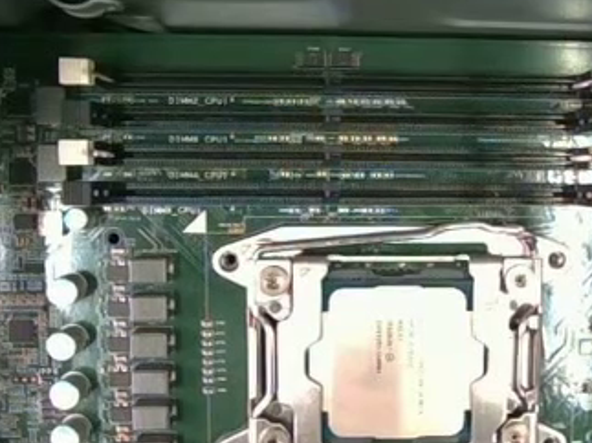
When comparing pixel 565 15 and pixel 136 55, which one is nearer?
pixel 565 15

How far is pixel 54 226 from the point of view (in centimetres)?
20.7

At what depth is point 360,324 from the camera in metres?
0.199

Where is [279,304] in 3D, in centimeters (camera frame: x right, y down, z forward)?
(-0.4, 2.3, 20.3)

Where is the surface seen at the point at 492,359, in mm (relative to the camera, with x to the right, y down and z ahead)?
(55, 39, 199)

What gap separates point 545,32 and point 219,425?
0.144 meters

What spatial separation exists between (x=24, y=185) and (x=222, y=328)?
0.067 metres

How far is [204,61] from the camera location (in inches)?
8.02

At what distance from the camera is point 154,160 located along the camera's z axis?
20.4 centimetres

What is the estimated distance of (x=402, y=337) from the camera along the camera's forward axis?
198 millimetres

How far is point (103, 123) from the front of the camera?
197 mm

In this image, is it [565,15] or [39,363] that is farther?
[39,363]

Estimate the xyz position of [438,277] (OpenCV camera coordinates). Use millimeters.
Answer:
(40, 16, 200)

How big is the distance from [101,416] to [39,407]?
1.8 centimetres

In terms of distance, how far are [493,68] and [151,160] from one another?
0.323ft

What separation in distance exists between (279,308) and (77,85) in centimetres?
8.0

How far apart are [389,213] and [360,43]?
0.158 ft

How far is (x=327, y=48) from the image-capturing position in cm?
20.3

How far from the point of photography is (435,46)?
0.201 meters

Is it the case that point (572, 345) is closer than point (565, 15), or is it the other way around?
point (565, 15)

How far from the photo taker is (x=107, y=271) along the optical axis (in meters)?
0.208
